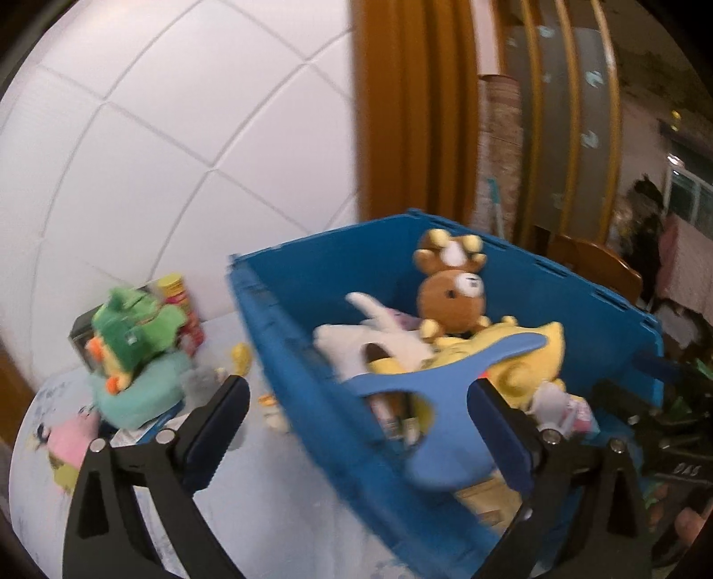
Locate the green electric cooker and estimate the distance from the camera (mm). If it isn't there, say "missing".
missing
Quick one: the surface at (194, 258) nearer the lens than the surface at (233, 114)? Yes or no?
no
